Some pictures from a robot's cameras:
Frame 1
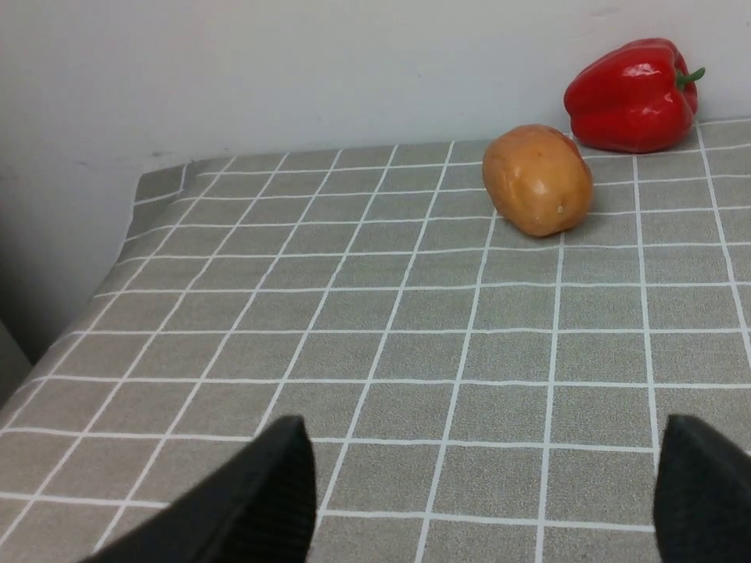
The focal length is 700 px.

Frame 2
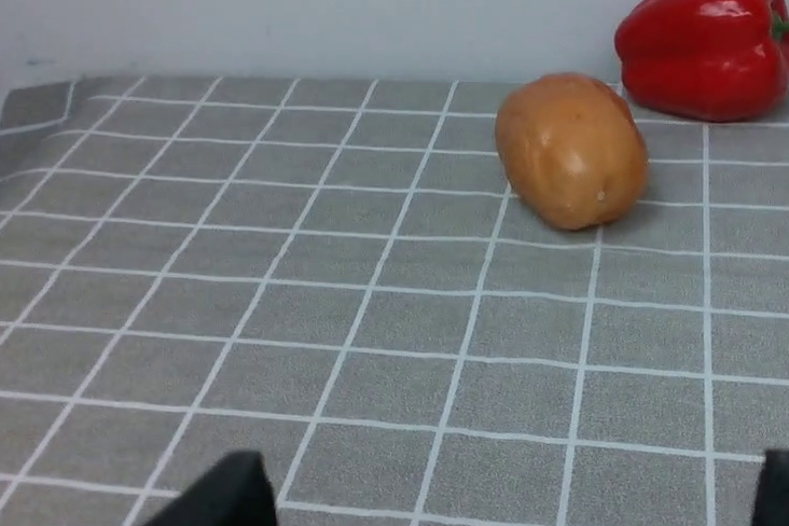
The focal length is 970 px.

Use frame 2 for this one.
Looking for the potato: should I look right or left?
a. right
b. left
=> a
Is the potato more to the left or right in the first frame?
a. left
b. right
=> b
